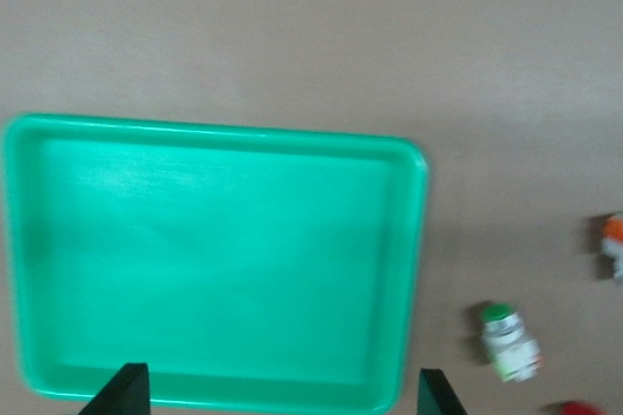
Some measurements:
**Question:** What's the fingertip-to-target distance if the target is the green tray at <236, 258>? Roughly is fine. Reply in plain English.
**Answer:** Measured at the fingertips, my distance to the green tray at <236, 258> is 10 in.

